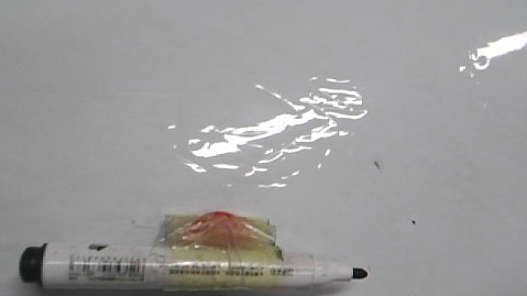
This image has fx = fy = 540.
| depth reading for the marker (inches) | 7.5 |
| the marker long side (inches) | 5.1 |
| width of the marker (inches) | 0.6 |
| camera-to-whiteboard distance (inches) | 9.5 |
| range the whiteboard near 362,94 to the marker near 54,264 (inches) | 5.5 |
